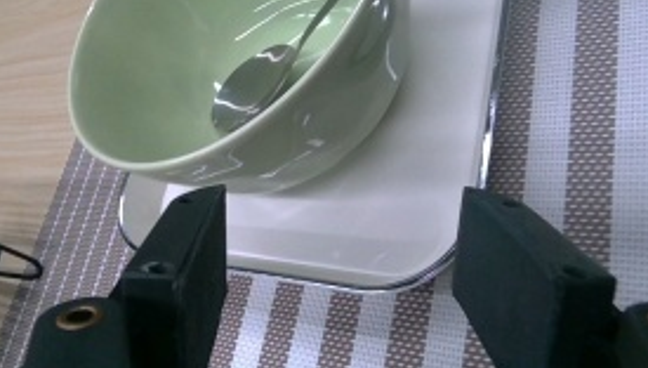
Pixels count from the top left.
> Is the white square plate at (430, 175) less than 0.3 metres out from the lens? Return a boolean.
True
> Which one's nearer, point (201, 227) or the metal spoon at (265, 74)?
Point (201, 227).
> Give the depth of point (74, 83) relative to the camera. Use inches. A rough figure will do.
About 7 inches.
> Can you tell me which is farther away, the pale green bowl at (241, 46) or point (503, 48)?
The pale green bowl at (241, 46).
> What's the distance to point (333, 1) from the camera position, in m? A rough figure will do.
About 0.20 metres.
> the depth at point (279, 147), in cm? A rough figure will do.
About 14 centimetres.
